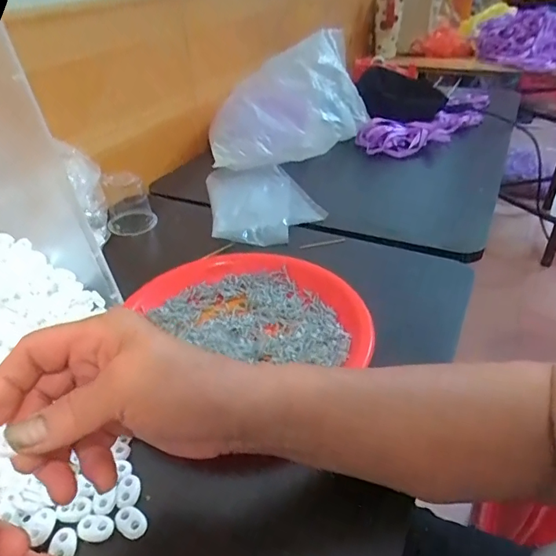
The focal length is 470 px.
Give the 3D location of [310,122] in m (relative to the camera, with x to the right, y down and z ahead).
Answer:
(0.053, -0.250, 0.749)

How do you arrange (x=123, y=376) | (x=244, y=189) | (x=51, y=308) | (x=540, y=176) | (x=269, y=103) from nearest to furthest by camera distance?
(x=123, y=376)
(x=51, y=308)
(x=244, y=189)
(x=269, y=103)
(x=540, y=176)

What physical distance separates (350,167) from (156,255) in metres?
0.427

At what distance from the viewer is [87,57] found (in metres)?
0.922

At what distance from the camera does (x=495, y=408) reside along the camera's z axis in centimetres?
29.1

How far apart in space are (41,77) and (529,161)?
215.7 centimetres

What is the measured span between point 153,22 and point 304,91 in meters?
0.287

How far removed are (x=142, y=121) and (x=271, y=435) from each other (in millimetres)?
915

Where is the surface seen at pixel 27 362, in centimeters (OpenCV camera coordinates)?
(-13.0, 4.4, 24.2)

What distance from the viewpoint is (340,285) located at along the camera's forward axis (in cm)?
46.5

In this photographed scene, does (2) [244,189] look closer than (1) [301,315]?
No

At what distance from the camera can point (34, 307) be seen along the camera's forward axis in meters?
0.415

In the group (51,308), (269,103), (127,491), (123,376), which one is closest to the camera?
(123,376)

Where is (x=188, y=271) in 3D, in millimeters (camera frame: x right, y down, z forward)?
(-96, -7, 499)

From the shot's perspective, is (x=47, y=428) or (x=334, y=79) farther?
(x=334, y=79)

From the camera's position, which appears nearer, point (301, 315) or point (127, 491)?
point (127, 491)

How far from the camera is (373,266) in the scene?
58.8 centimetres

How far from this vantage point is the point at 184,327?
448mm

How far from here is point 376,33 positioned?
4.541 ft

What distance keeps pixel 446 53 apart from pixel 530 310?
878mm

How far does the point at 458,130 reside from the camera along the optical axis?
904mm

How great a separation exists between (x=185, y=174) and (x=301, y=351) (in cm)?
40.3

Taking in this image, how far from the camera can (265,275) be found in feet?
1.630
